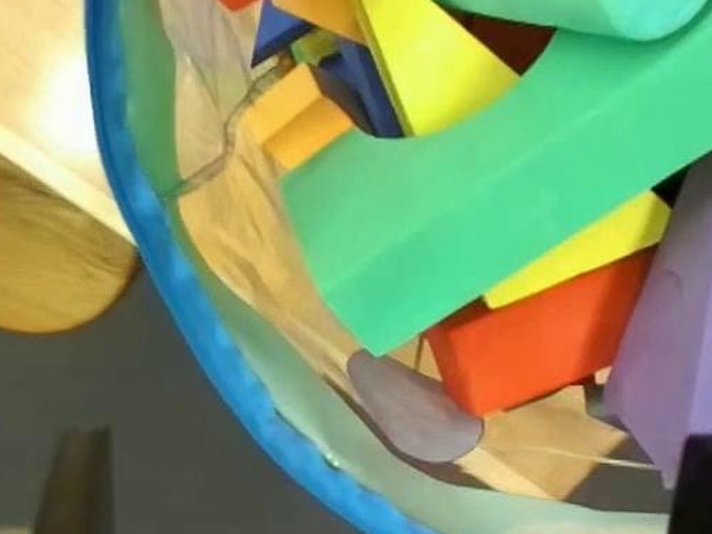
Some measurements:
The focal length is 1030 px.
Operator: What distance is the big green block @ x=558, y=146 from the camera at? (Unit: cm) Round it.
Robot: 32 cm.
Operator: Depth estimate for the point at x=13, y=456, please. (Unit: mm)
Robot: 2081 mm.
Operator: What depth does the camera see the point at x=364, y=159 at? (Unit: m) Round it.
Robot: 0.36 m.
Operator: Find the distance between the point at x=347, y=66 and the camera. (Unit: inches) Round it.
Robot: 18 in.
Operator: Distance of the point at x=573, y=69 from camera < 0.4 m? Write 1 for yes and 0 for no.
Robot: 1
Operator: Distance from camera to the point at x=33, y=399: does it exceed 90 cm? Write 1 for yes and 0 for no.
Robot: 1
